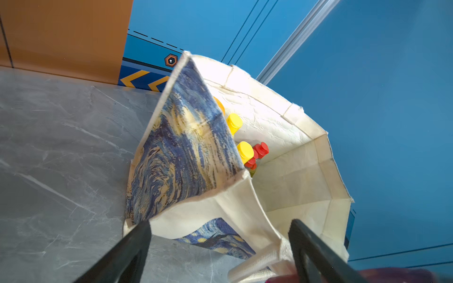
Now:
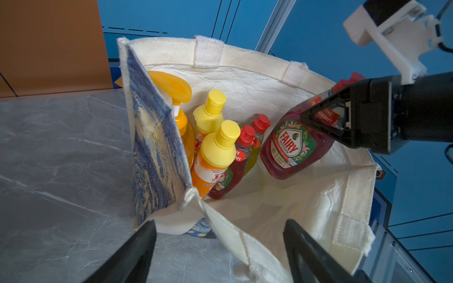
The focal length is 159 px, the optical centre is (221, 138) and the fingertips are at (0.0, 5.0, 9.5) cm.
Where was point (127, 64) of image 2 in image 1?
[181, 70]
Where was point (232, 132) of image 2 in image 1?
[247, 152]
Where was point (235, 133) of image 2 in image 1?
[250, 153]
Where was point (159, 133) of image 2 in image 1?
[202, 130]
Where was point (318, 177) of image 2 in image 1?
[302, 203]
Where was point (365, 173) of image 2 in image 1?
[343, 204]
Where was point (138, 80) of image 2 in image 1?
[188, 85]
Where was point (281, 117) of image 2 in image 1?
[277, 146]
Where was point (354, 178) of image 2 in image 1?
[334, 207]
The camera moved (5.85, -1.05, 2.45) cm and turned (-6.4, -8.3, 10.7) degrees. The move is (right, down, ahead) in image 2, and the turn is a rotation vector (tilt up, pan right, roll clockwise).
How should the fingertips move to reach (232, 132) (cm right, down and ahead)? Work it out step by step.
In image 1: (247, 152)
Lens distortion: small
Corrected for the turn = (247, 152) rotated by (6.4, 8.3, -10.7) degrees = (272, 127)
Disparity in x = 272 − 232 = 40 px
Pixels from centre = 272 − 221 = 51 px
Depth = (focal length × move right − pixels from centre × move ahead) / disparity = (159 × 5.85 − 51 × 2.45) / 40 = (930.15 − 124.95) / 40 = 805.2 / 40 = 20.1 cm
Right of the camera = (x − centre x) × depth / focal length = (232 − 221) × 20.1 / 159 = 1.4 cm
Down from the camera = (y − centre y) × depth / focal length = (132 − 138) × 20.1 / 159 = -0.8 cm
Offset = (right, down, depth) − fingertips = (1.4, -0.8, 20.1) − (0.0, 5.0, 9.5) = (1.4, -5.8, 10.6) cm
Between the fingers? no
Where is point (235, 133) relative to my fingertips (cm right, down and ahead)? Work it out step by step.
In image 1: (250, 153)
Lens distortion: small
Corrected for the turn = (250, 153) rotated by (6.4, 8.3, -10.7) degrees = (275, 127)
Disparity in x = 275 − 235 = 40 px
Pixels from centre = 275 − 221 = 54 px
Depth = (focal length × move right − pixels from centre × move ahead) / disparity = (159 × 5.85 − 54 × 2.45) / 40 = (930.15 − 132.3) / 40 = 797.85 / 40 = 19.9 cm
Right of the camera = (x − centre x) × depth / focal length = (235 − 221) × 19.9 / 159 = 1.8 cm
Down from the camera = (y − centre y) × depth / focal length = (133 − 138) × 19.9 / 159 = -0.6 cm
Offset = (right, down, depth) − fingertips = (1.8, -0.6, 19.9) − (0.0, 5.0, 9.5) = (1.8, -5.6, 10.4) cm
Between the fingers? no
